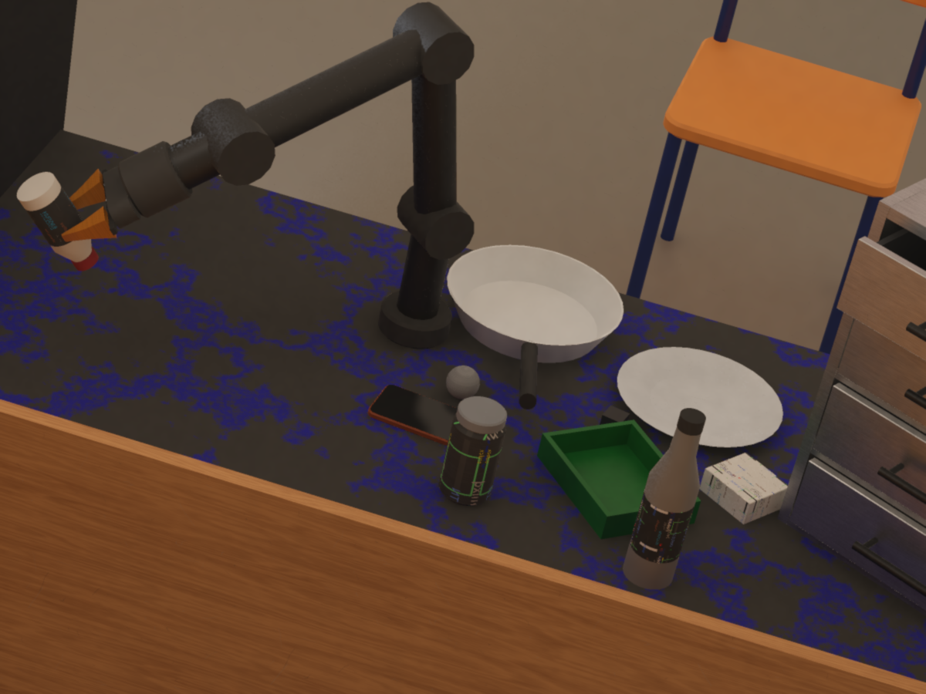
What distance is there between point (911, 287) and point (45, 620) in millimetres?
1014

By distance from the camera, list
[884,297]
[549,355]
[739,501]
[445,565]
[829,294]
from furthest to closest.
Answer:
[829,294] > [549,355] > [739,501] > [884,297] > [445,565]

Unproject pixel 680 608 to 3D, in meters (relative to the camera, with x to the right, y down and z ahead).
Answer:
(0.218, 0.263, 2.471)

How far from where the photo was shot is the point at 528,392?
303.2 cm

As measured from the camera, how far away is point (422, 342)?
3196 mm

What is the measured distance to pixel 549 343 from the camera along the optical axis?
3265 millimetres

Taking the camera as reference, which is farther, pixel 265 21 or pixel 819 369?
pixel 265 21

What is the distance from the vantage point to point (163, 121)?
199.73 inches

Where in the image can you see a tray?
(603, 472)

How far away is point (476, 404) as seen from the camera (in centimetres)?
290.6

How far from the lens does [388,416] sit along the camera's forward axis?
305.4cm

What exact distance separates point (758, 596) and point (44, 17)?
122.8cm

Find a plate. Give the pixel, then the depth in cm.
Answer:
(703, 388), 324.4 cm

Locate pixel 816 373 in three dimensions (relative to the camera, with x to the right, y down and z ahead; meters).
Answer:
(0.478, 0.036, 3.332)

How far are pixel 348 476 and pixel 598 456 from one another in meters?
0.330

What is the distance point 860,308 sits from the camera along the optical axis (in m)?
2.770

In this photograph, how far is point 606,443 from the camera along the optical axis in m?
3.090

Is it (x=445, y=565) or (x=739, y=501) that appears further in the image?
(x=739, y=501)

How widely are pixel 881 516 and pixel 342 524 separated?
74.3cm
